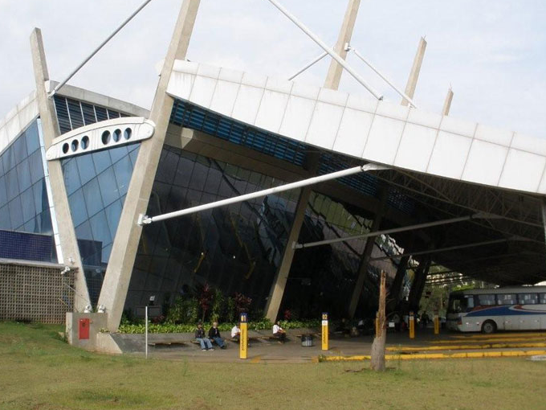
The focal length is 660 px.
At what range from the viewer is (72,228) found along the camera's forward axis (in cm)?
2785

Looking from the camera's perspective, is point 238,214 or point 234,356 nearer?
point 234,356

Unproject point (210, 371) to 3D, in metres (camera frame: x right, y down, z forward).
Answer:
(-1.58, 4.20, 16.56)

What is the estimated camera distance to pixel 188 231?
29.4 metres

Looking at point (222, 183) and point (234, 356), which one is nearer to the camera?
point (234, 356)

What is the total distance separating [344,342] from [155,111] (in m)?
13.6

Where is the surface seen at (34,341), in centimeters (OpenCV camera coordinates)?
(-785, 447, 2138)

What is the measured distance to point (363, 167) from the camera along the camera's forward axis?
20615 millimetres

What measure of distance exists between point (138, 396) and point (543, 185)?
12218mm

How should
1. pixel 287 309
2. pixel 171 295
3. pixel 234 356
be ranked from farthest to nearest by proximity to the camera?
pixel 287 309, pixel 171 295, pixel 234 356

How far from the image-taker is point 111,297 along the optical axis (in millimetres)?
24702

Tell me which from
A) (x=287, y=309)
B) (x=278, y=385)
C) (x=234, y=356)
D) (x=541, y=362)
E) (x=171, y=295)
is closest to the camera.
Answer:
(x=278, y=385)

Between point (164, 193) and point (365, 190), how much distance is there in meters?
14.4

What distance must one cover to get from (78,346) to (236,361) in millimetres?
6229

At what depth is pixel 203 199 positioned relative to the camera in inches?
1193

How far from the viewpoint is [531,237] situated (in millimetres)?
31358

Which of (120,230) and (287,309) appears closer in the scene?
(120,230)

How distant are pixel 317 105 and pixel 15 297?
13.7 m

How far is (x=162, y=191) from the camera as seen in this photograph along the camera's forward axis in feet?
93.2

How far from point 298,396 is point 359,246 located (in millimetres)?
31597

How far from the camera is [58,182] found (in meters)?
28.9

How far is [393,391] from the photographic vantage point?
43.8 feet

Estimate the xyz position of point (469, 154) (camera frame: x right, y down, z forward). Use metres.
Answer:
(5.63, -1.44, 18.93)
